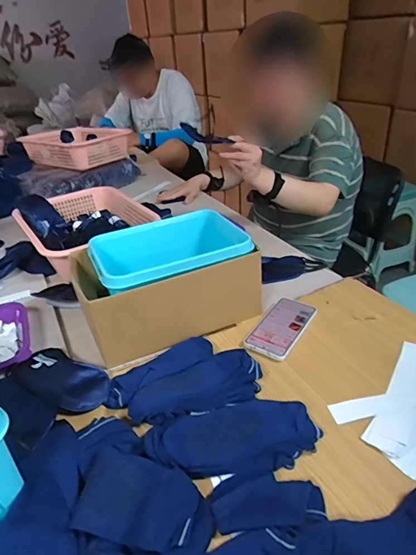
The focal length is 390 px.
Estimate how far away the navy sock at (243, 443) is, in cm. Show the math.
Opposite edges: (146, 453), (317, 427)
Actual span ≈ 23.7 cm
Span in pixels = √((317 − 146)² + (453 − 427)²) = 173 px
Depth = focal length × actual span / span in pixels = 390 × 23.7 / 173 = 53.4 cm
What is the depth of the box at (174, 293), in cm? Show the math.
Opposite edges: (81, 309), (257, 247)
Actual span ≈ 35.9 cm
Span in pixels = √((257 − 81)² + (309 − 247)²) = 187 px
Depth = focal length × actual span / span in pixels = 390 × 35.9 / 187 = 74.9 cm
